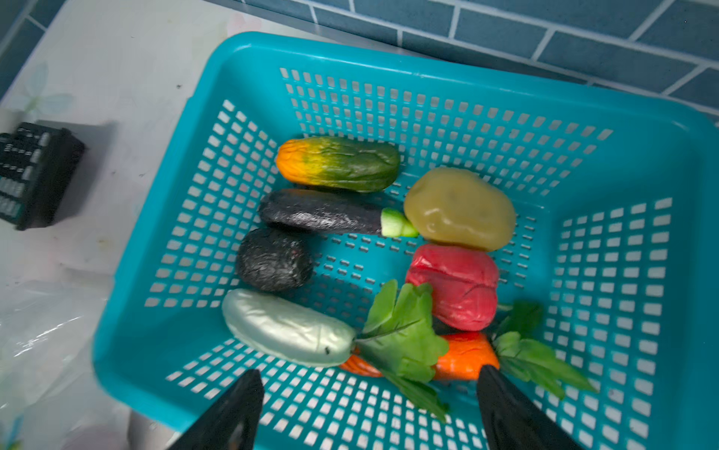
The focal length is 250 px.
**Question:** With x right, y down, z forward as the camera axes, give the position of the dark eggplant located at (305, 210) relative to the gripper's fingertips in centimetres.
**Answer:** (-5.5, -7.2, 14.1)

